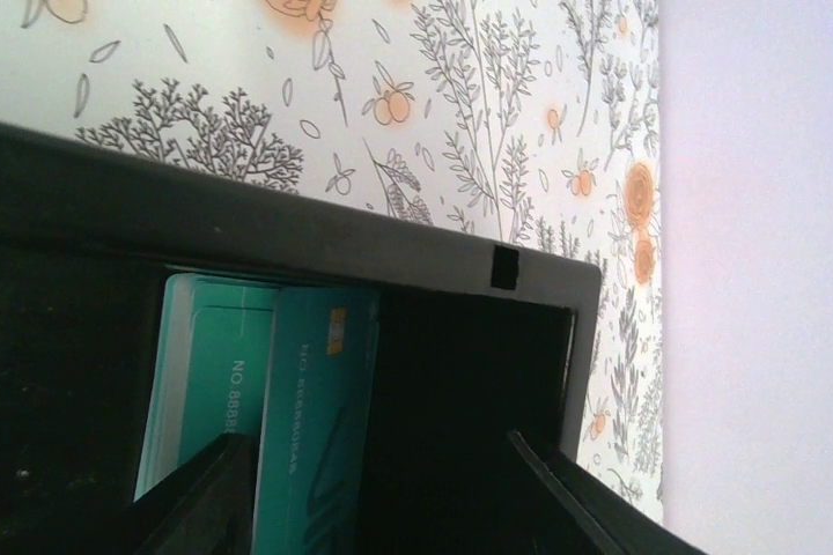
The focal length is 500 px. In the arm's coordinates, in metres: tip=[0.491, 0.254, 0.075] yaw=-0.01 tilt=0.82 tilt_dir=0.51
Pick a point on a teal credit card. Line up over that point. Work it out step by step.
Teal credit card: pixel (325, 318)
Going straight down, the gripper lands at: (289, 414)
Offset right in the image ≈ 0.010 m
Offset up in the image ≈ 0.023 m
Image right, in the arm's axes = (cos(yaw), sin(yaw)) = (cos(-0.01), sin(-0.01)) = (1.000, -0.010)
Image up, in the arm's axes = (-sin(yaw), cos(yaw)) = (0.010, 1.000)
Move = offset right × image right + offset up × image up = 0.010 × (1.000, -0.010) + 0.023 × (0.010, 1.000) = (0.010, 0.023) m
Goal = tip + move = (0.491, 0.254) + (0.010, 0.023) = (0.501, 0.277) m
Distance to move = √(0.010² + 0.023²) = 0.025 m
Already lined up (within 0.02 m)? 0.025 ≥ 0.02, so no
